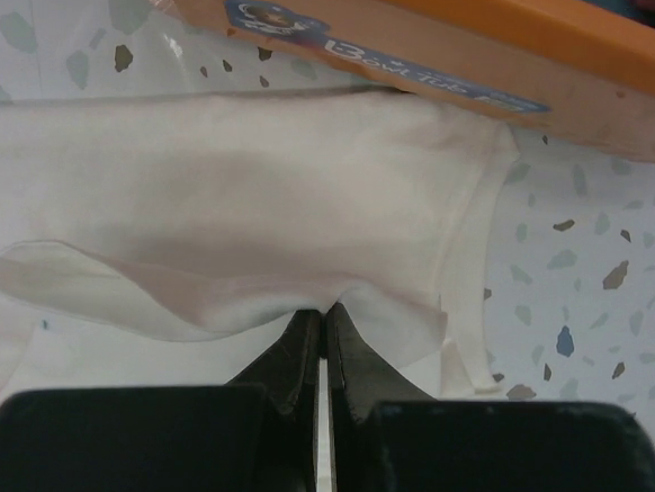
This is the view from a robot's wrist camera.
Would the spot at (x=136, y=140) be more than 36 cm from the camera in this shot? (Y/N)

N

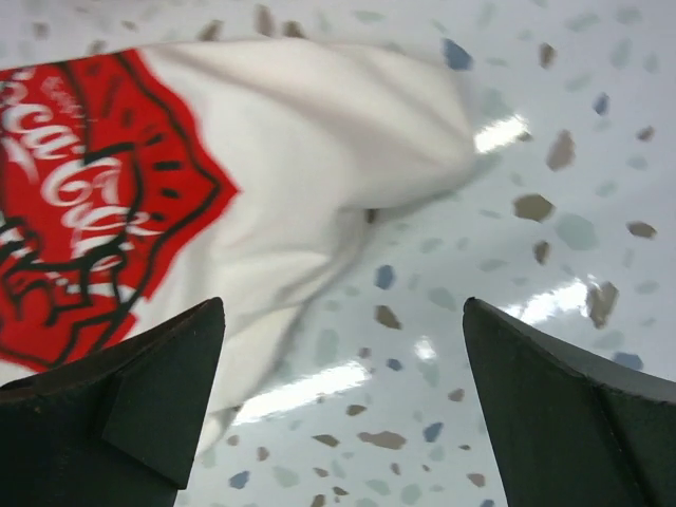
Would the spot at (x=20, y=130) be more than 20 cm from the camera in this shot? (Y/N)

Y

